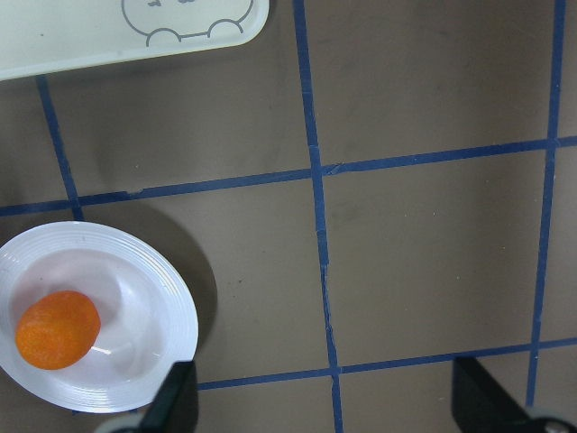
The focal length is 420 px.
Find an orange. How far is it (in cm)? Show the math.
Position in the image: (59, 328)
Edges: (42, 299), (74, 363)
Size in pixels = √((74 - 42)² + (363 - 299)²) = 72 px
Physical size ≈ 7.1 cm
Distance from the camera = focal length × physical size / size in pixels = 420 × 7.1 / 72 = 41.4 cm
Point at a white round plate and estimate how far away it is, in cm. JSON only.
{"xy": [141, 297], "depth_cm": 44.9}
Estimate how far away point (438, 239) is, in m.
0.447
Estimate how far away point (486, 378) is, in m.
0.128
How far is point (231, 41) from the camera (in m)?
0.379
